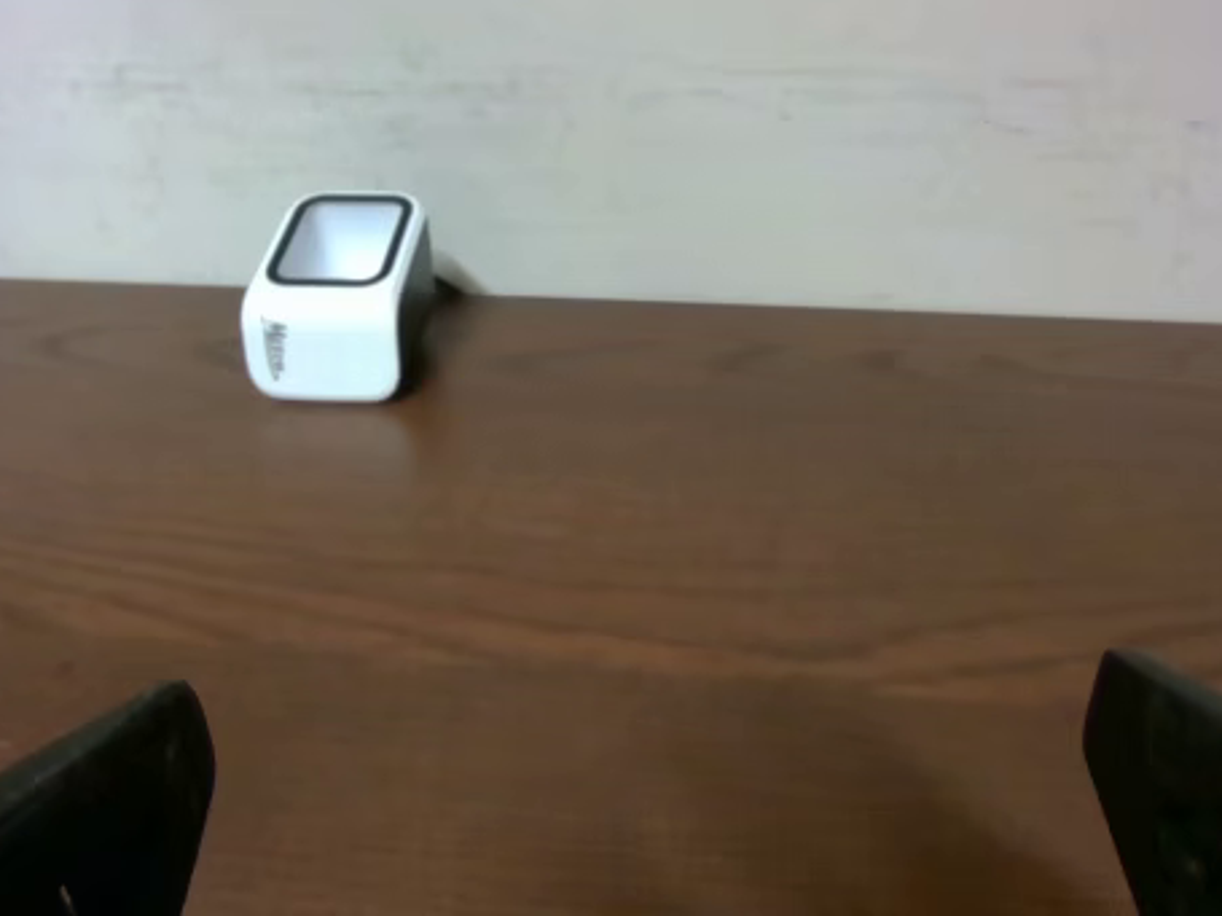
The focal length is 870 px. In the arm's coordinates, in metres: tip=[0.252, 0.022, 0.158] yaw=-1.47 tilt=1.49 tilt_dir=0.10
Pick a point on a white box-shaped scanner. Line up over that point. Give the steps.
White box-shaped scanner: at (342, 288)
Going straight down, the gripper lands: below the image
Error right in the image ≈ -0.159 m
Error up in the image ≈ 0.380 m
Image right, in the arm's axes = (cos(yaw), sin(yaw)) = (cos(-1.47), sin(-1.47)) = (0.101, -0.995)
Image up, in the arm's axes = (-sin(yaw), cos(yaw)) = (0.995, 0.101)
Move = error right × image right + error up × image up = -0.159 × (0.101, -0.995) + 0.380 × (0.995, 0.101) = (0.362, 0.197) m
Target = tip + move = (0.252, 0.022) + (0.362, 0.197) = (0.614, 0.219) m
Length of the move = √(0.362² + 0.197²) = 0.412 m
Lined up to begin with (within 0.02 m)? 0.412 ≥ 0.02, so no
